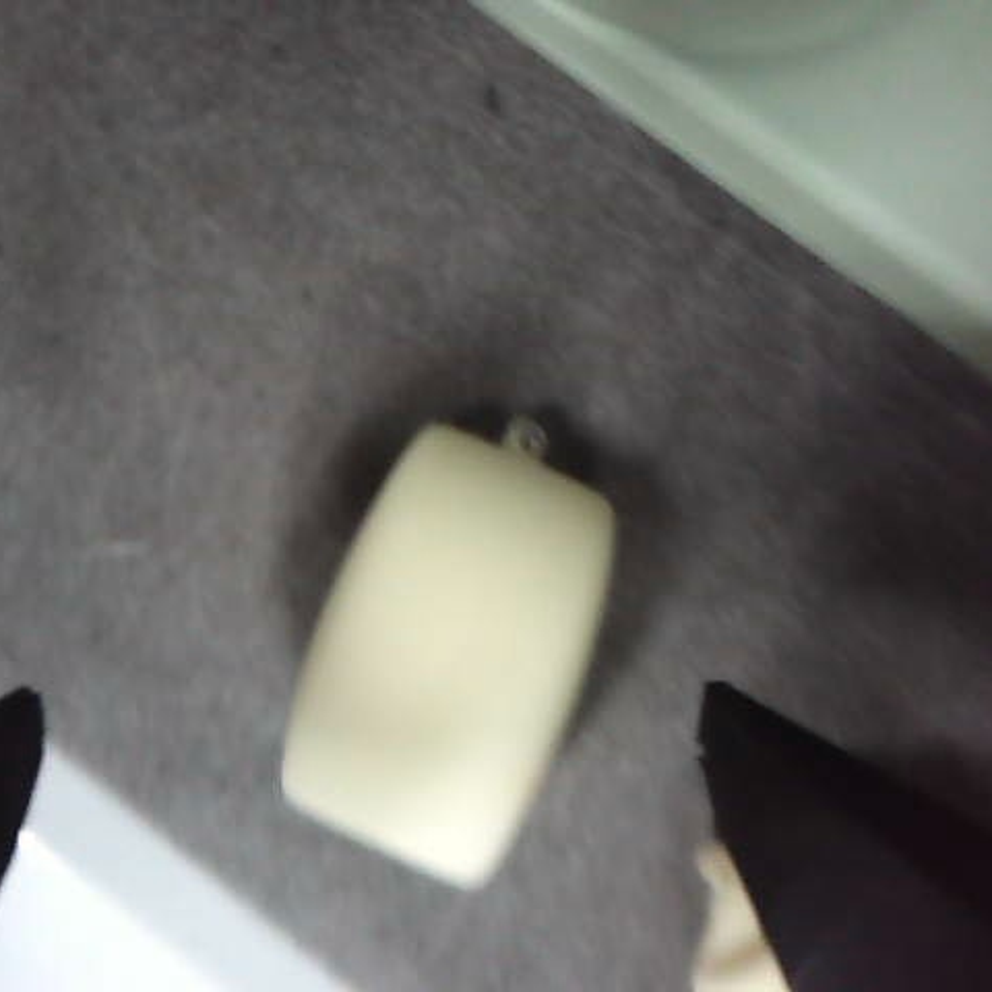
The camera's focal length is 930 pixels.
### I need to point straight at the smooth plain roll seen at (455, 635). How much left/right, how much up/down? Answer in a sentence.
Go 1.0 centimeters right and 1.1 centimeters up.

